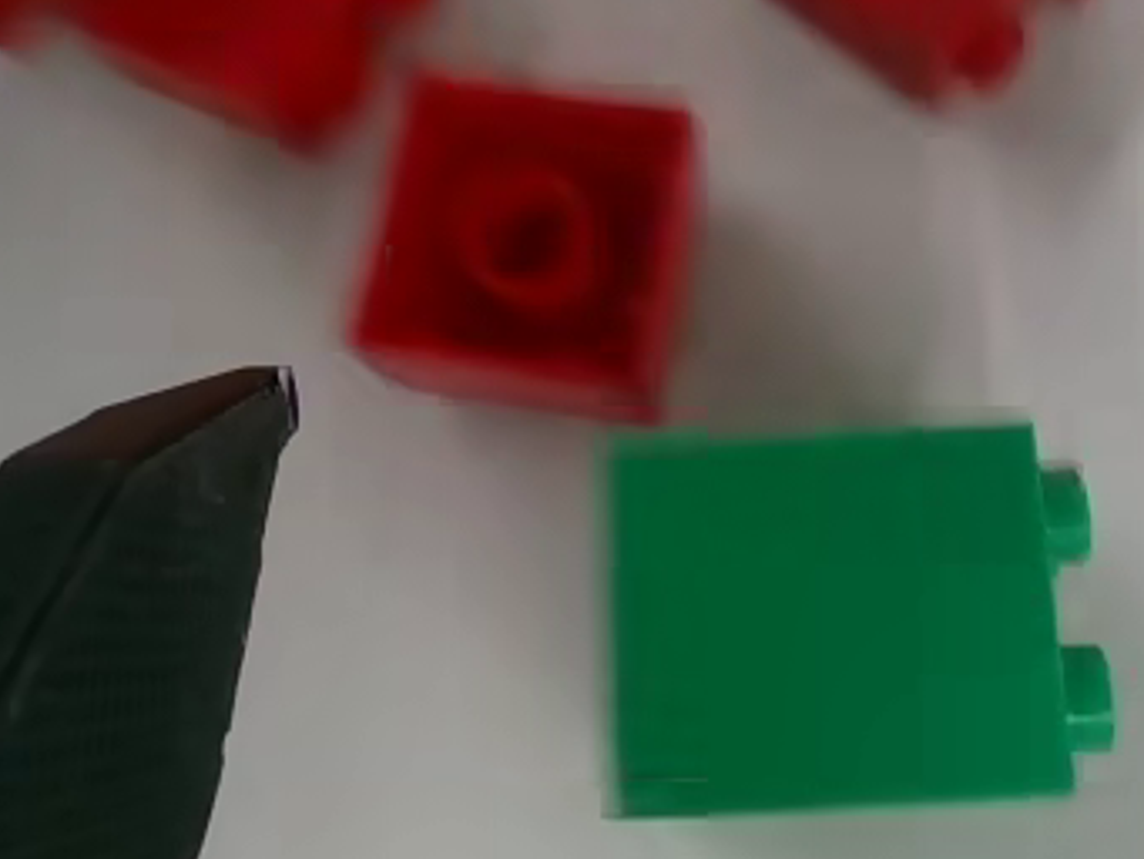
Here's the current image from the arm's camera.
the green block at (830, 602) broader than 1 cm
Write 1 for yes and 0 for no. 1
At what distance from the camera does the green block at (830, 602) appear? 109 mm
